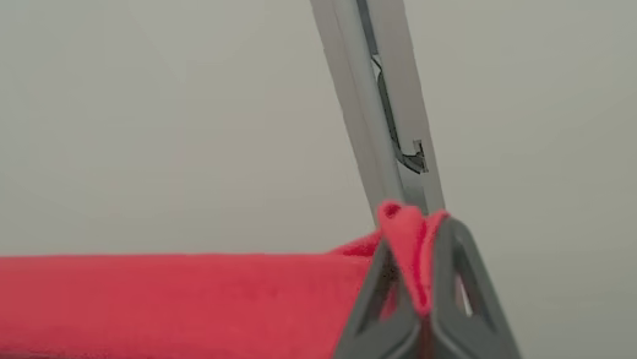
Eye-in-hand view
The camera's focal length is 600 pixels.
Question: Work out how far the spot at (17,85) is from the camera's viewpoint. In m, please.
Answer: 0.586

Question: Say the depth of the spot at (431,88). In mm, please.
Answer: 473

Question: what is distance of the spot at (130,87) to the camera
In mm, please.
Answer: 552

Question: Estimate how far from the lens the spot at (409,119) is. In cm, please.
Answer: 49.4

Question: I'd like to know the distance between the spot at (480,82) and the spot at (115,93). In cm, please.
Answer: 31.5

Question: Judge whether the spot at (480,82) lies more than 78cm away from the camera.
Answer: no

